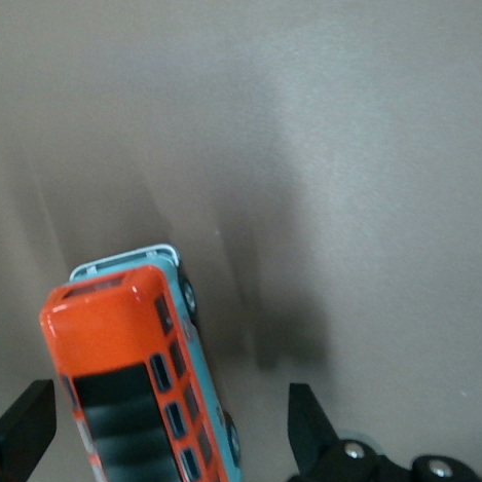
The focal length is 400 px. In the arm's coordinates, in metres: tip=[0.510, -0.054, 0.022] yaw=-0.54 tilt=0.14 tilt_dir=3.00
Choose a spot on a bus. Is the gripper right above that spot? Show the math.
Bus: pixel (156, 431)
Where the gripper would land: (175, 393)
Gap right in the image ≈ -0.002 m
Gap up in the image ≈ 0.001 m
Image right, in the arm's axes = (cos(yaw), sin(yaw)) = (cos(-0.54), sin(-0.54)) = (0.858, -0.514)
Image up, in the arm's axes = (-sin(yaw), cos(yaw)) = (0.514, 0.858)
Move = gap right × image right + gap up × image up = -0.002 × (0.858, -0.514) + 0.001 × (0.514, 0.858) = (-0.001, 0.002) m
New position = tip + move = (0.510, -0.054) + (-0.001, 0.002) = (0.509, -0.052) m
Distance to move = √((-0.001)² + 0.002²) = 0.002 m
Lined up (within 0.02 m)? 0.002 < 0.02, so yes
